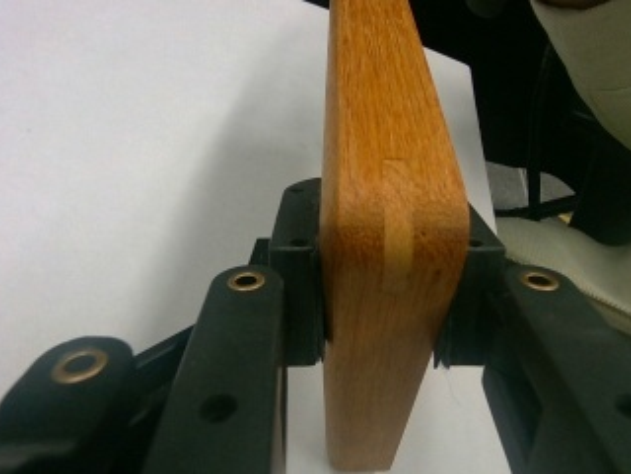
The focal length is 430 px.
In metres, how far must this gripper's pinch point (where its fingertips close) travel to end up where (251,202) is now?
0.126

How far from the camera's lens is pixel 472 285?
7.5cm

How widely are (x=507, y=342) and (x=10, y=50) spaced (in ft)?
0.998

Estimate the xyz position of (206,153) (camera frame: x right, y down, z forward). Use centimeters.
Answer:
(-6.0, -4.6, 24.1)

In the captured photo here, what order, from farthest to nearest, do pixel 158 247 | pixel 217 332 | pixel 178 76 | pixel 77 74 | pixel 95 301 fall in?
pixel 178 76 > pixel 77 74 > pixel 158 247 > pixel 95 301 > pixel 217 332

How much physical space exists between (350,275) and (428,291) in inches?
0.54

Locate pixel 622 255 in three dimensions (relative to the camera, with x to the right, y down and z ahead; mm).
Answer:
(229, 14, 304)

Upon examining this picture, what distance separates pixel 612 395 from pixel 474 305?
0.099 ft

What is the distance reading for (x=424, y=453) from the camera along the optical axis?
159 mm

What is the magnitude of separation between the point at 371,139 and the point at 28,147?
7.96 inches

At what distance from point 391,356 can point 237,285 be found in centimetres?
3.3

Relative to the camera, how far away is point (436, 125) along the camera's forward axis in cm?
7.6

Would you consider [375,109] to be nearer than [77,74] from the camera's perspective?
Yes

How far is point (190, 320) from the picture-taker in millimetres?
172

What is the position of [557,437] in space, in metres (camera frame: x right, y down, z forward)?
(0.030, 0.024, 0.050)

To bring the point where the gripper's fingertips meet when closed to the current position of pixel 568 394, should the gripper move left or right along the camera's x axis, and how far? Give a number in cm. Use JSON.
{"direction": "right", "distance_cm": 1.8}

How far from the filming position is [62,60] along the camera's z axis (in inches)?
10.33

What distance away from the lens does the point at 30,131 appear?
0.713 ft

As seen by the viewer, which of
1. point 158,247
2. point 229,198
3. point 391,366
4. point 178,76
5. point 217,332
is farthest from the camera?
point 178,76

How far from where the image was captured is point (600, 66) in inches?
9.37

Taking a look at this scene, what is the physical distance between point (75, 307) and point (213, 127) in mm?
134

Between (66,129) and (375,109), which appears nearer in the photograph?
(375,109)

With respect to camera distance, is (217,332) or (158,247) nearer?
(217,332)

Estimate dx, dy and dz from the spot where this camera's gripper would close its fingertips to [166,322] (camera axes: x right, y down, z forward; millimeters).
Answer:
(-68, 38, 61)

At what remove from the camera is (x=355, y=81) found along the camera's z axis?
84 millimetres

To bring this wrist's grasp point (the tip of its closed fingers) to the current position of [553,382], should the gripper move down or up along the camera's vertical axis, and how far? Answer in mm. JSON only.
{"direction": "down", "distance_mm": 23}

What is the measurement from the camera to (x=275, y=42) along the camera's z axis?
0.357 meters
